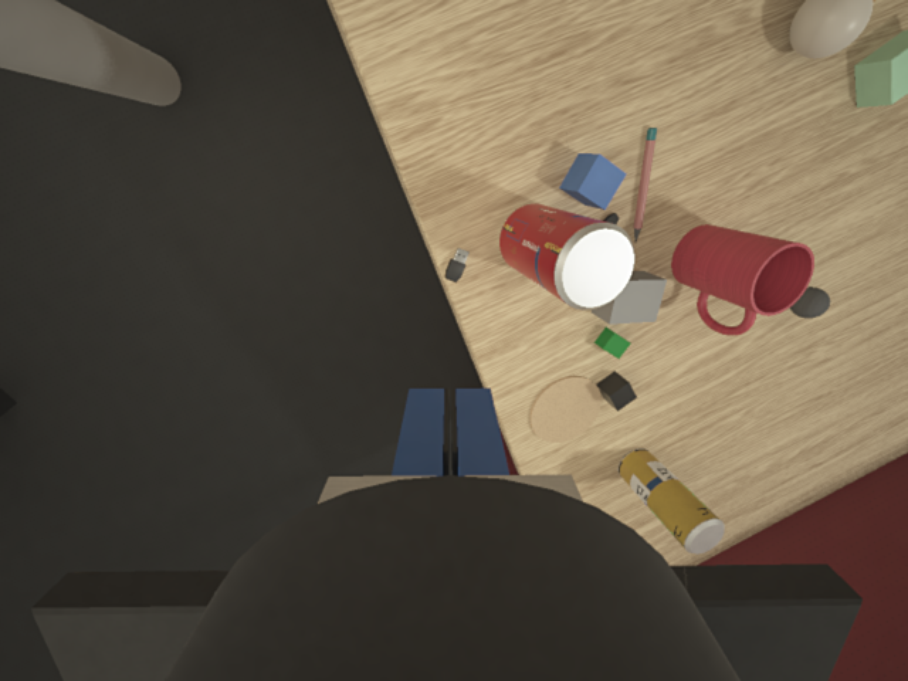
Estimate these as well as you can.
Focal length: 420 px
(1) Relative to the gripper, how far over to the left or right is the block @ (634, 301)?
Solution: 193 mm right to line up with the block @ (634, 301).
(2) pointing line of jaws within 22 mm of the plug @ (456, 266)
Solution: yes
(3) Which way is the block @ (612, 342), left or right of the gripper jaws?
Solution: Right.
(4) how far r the fingers from the cube @ (592, 180)
Solution: Around 324 mm to the cube @ (592, 180).
